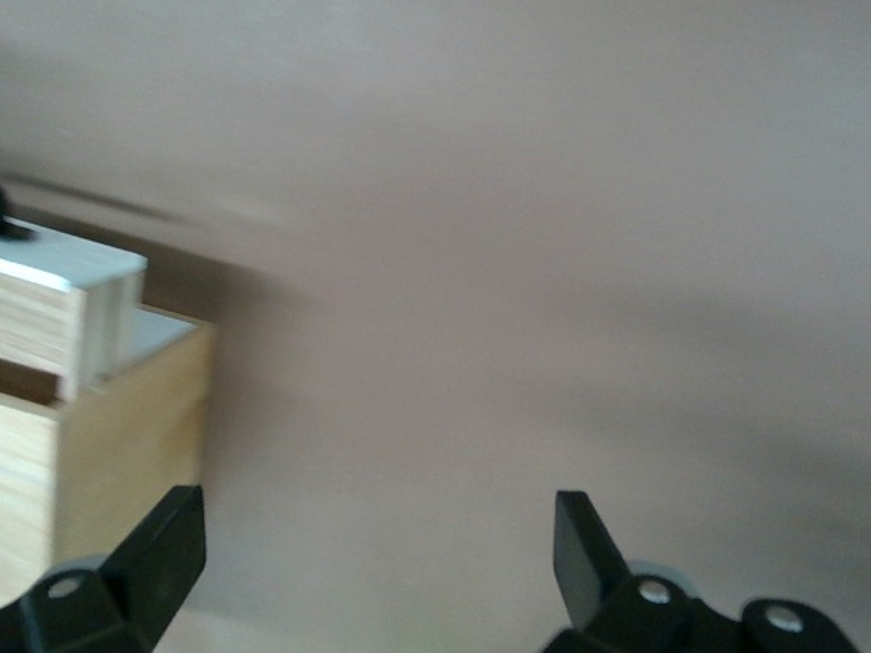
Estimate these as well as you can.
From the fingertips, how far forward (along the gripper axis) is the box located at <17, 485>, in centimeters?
22.1
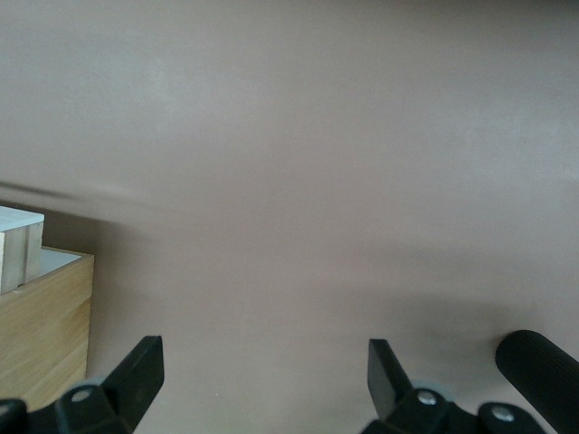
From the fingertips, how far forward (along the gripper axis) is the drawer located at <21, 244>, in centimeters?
26.7
